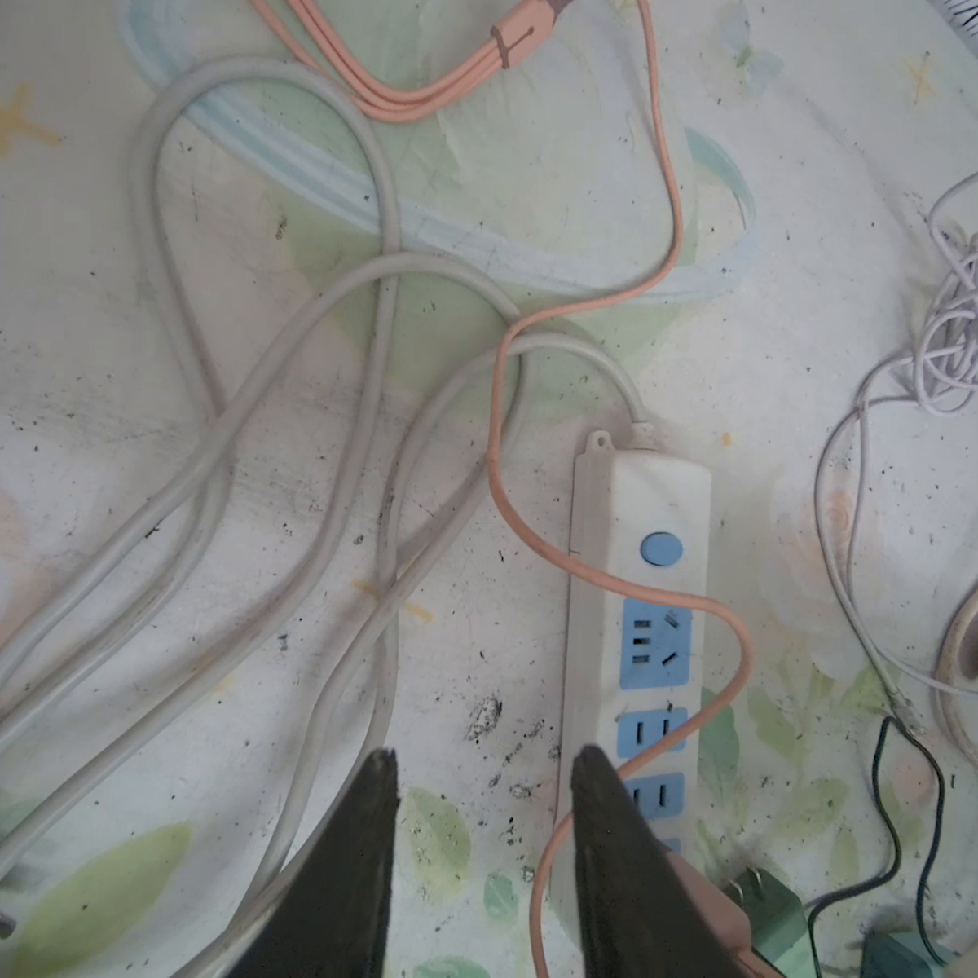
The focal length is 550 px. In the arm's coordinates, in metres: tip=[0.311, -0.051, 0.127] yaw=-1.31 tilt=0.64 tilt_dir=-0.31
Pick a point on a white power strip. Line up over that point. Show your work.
White power strip: pixel (640, 494)
Spot straight below the gripper: (371, 650)
Offset right in the image: about 0.102 m
Offset up in the image: about 0.049 m
Image right, in the arm's axes = (cos(yaw), sin(yaw)) = (cos(-1.31), sin(-1.31)) = (0.258, -0.966)
Image up, in the arm's axes = (-sin(yaw), cos(yaw)) = (0.966, 0.258)
Move = offset right * image right + offset up * image up = 0.102 * (0.258, -0.966) + 0.049 * (0.966, 0.258) = (0.074, -0.086) m
Goal = tip + move = (0.311, -0.051) + (0.074, -0.086) = (0.385, -0.137) m
Length of the move = sqrt(0.074^2 + (-0.086)^2) = 0.113 m
Lined up to begin with (within 0.02 m)? 0.113 >= 0.02, so no
